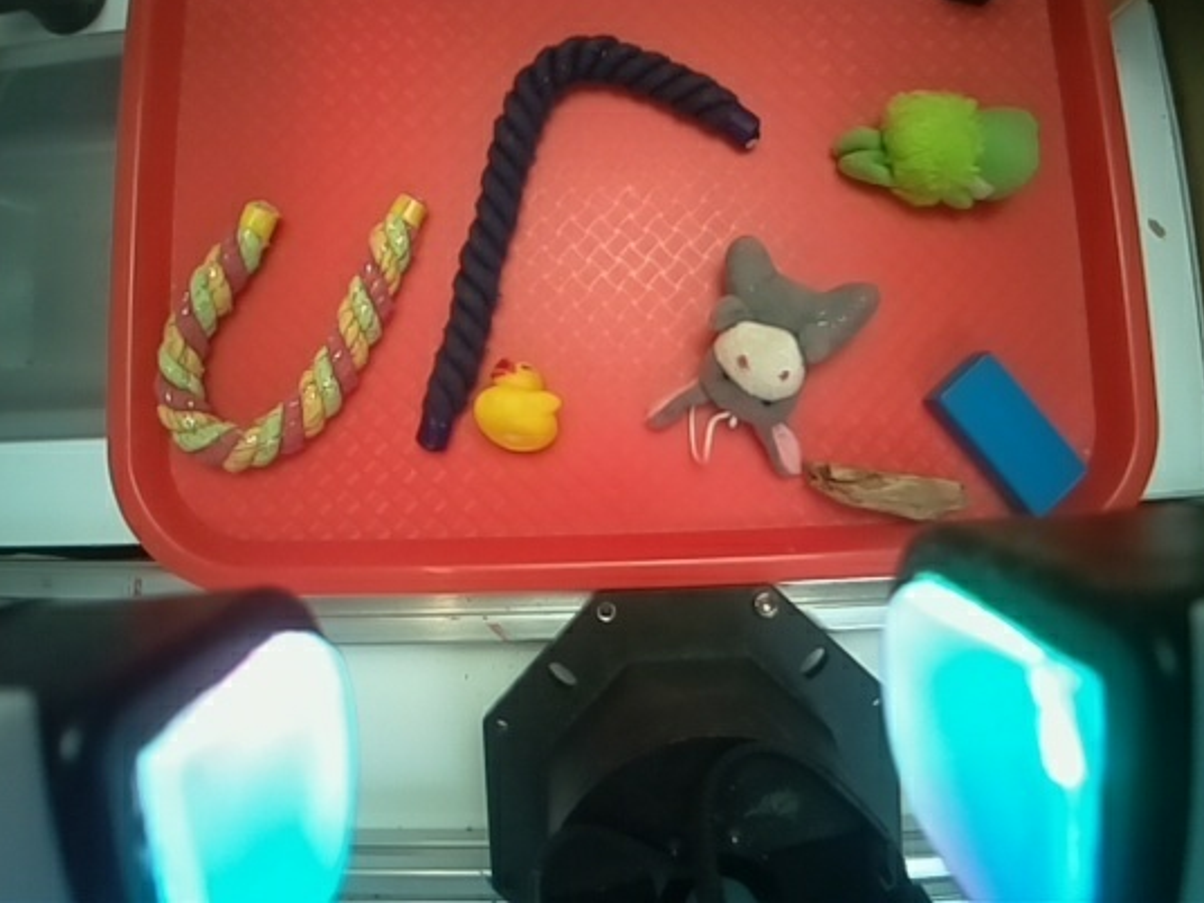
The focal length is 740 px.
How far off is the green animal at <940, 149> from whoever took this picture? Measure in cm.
Depth: 28.5 centimeters.
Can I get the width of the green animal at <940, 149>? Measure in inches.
Approximately 1.8 inches.
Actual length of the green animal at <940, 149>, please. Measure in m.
Somewhere around 0.080 meters.
